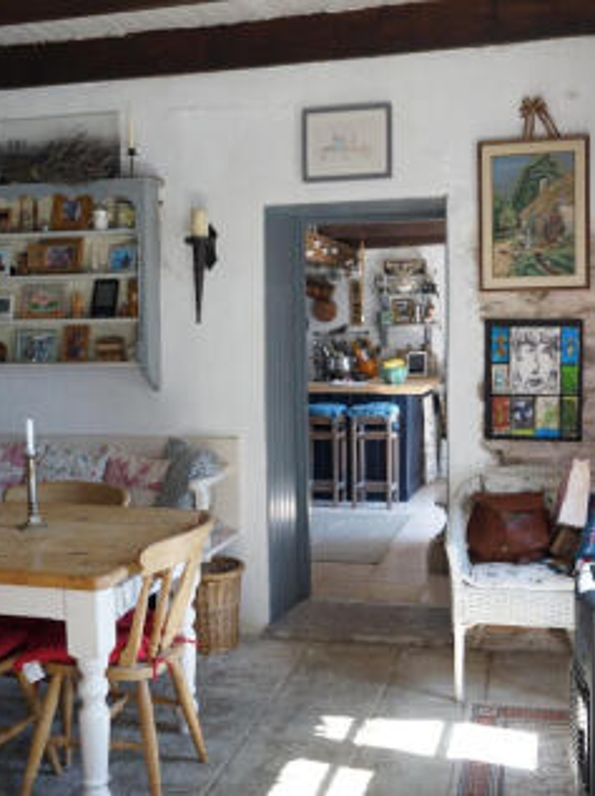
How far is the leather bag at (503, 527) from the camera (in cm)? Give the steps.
Opposite edges: (466, 527), (551, 527)
Real size ≈ 34.1 cm
Apparent size = 551 − 466 = 85 px
Focal length ≈ 900 px
Depth = focal length × real size ÷ apparent size = 900 × 34.1 ÷ 85 = 361.1 cm
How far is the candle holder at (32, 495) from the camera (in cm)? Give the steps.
Opposite edges: (36, 453), (31, 527)
Real size ≈ 25.0 cm
Apparent size = √((36 − 31)² + (527 − 453)²) = 74 px
Depth = focal length × real size ÷ apparent size = 900 × 25.0 ÷ 74 = 304.1 cm
